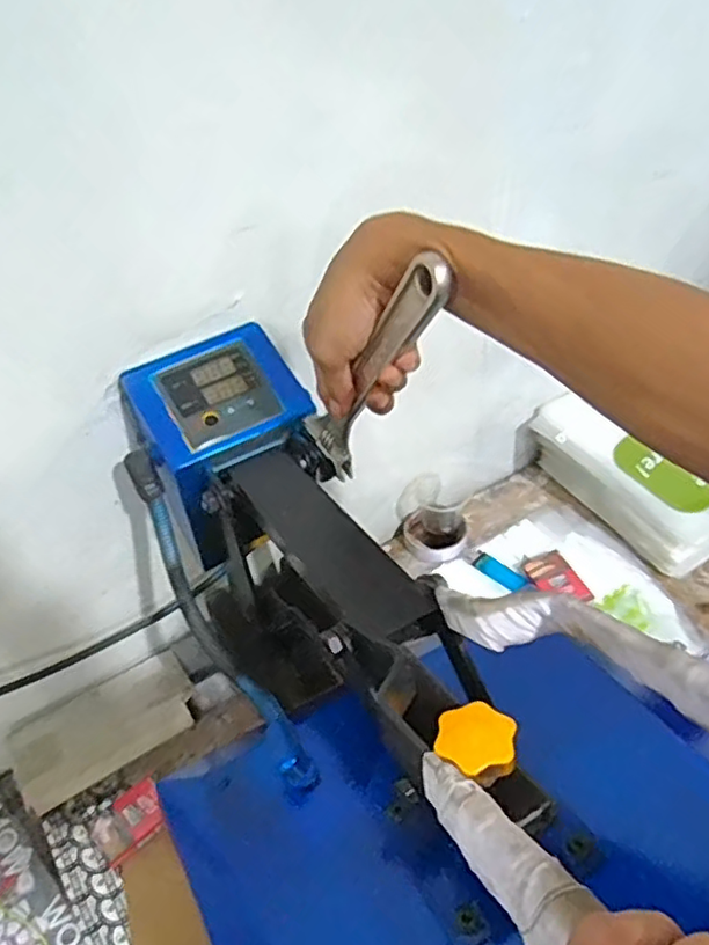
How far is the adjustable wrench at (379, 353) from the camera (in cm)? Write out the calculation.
Edge pixels: (438, 255), (325, 457)
Actual size across the view ≈ 15.2 cm
Apparent size = sqrt((438 - 325)^2 + (457 - 255)^2) = 231 px
Focal length ≈ 710 px
Distance = focal length * actual size / apparent size = 710 * 15.2 / 231 = 46.7 cm
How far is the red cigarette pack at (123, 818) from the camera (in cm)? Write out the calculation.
Edge pixels: (99, 850), (158, 794)
Actual size across the view ≈ 8.1 cm
Apparent size = sqrt((158 - 99)^2 + (850 - 794)^2) = 81 px
Distance = focal length * actual size / apparent size = 710 * 8.1 / 81 = 71.0 cm
